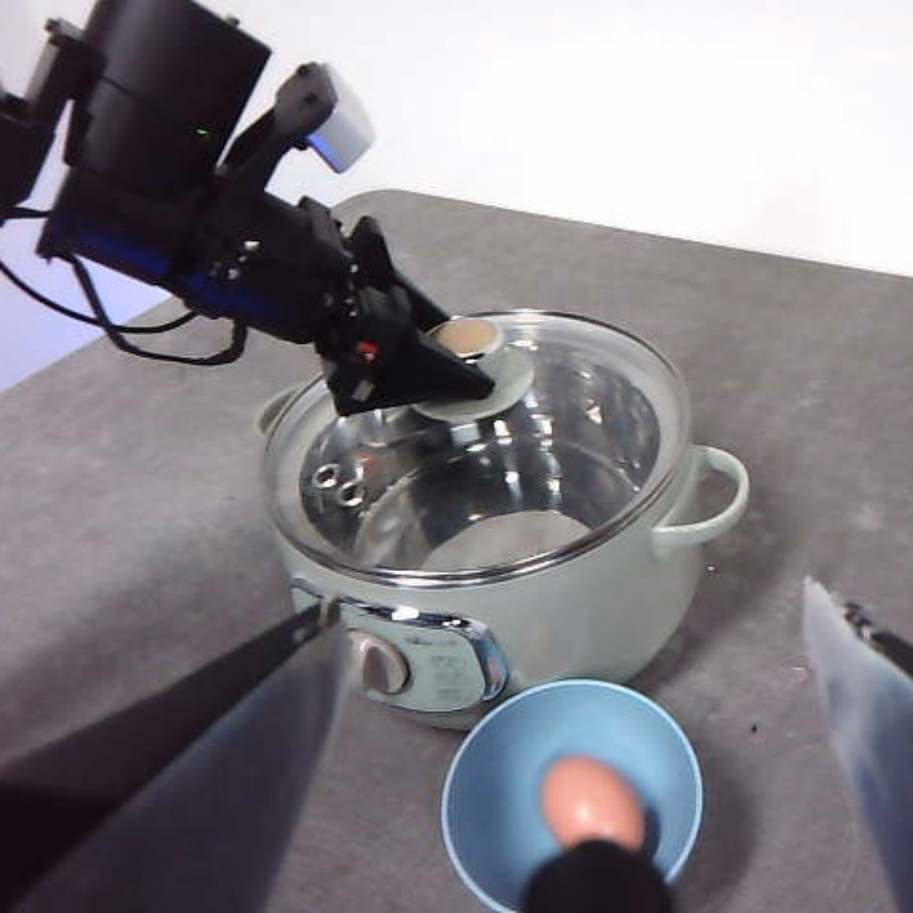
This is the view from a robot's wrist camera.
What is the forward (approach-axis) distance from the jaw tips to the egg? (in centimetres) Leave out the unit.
20.4
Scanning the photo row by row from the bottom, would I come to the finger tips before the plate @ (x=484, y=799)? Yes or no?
No
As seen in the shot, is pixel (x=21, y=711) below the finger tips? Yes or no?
Yes
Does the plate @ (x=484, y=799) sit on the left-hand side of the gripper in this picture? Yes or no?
Yes
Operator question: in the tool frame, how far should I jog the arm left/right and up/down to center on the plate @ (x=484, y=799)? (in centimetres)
4.8 left, 23.6 down
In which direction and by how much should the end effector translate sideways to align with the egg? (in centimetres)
0.6 right
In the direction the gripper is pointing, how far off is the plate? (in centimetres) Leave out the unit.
21.4
